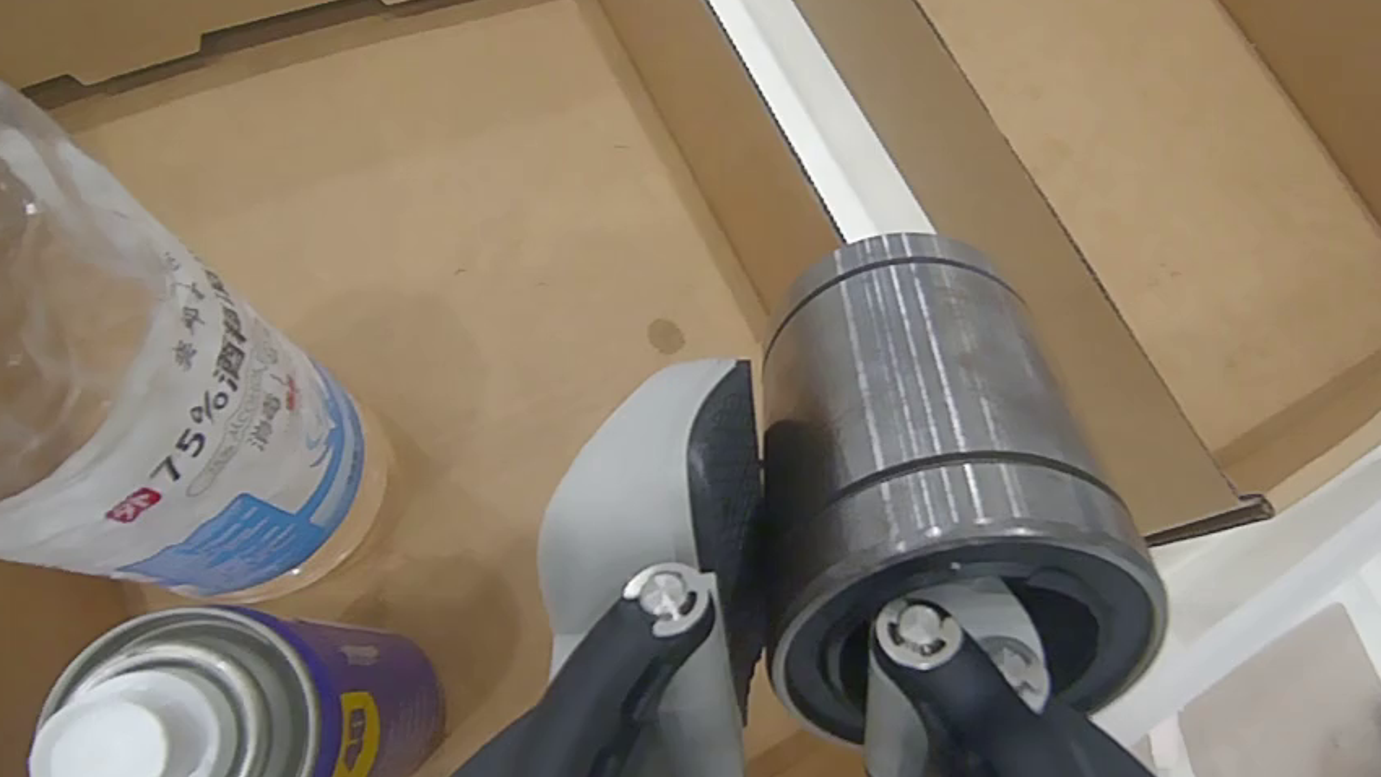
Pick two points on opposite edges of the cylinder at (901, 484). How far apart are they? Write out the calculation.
True size ≈ 4.8 cm
Endpoints: (768, 503), (1094, 459)
Size in the image = √((1094 - 768)² + (503 - 459)²) = 329 px
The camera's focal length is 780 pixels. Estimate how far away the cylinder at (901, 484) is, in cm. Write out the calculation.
Distance from the camera = focal length × true size / size in the image = 780 × 4.8 / 329 = 11.4 cm
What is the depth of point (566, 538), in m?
0.108
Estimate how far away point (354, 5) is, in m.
0.265
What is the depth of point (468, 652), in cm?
21.7
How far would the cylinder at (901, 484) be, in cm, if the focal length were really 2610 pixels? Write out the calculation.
Distance from the camera = focal length × true size / size in the image = 2610 × 4.8 / 329 = 38.1 cm
